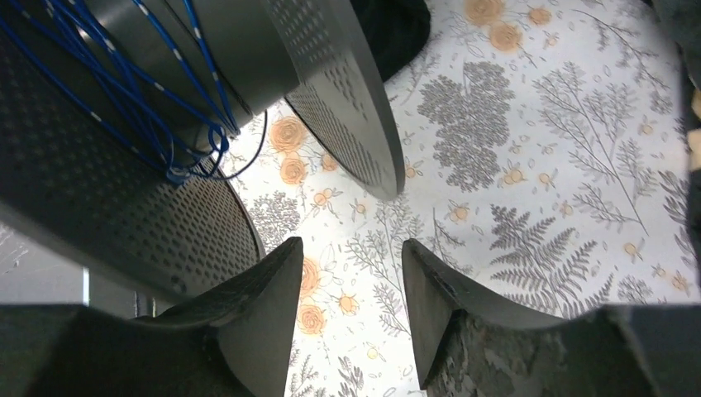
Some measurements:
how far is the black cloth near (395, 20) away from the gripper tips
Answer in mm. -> Distance is 281 mm.
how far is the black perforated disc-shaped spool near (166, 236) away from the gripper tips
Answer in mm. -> Distance is 74 mm.
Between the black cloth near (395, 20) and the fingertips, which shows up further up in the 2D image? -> In the 2D image, the black cloth near (395, 20) appears further up.
